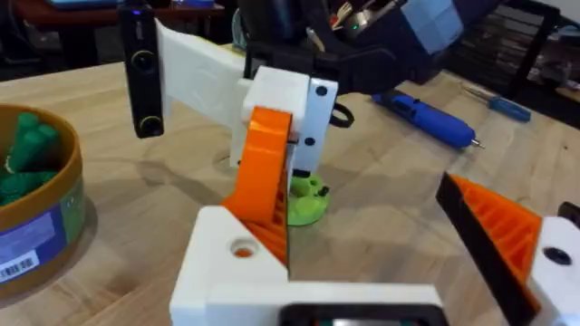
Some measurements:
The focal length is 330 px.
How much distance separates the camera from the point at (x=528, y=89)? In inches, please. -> 56.6 in.
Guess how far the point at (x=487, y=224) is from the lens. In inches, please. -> 5.2 in.
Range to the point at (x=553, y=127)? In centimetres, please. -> 71.6 cm.
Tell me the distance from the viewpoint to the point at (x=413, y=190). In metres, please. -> 0.445 m.
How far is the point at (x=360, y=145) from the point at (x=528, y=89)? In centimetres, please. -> 135.5 cm.
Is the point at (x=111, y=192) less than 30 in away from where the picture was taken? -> Yep.
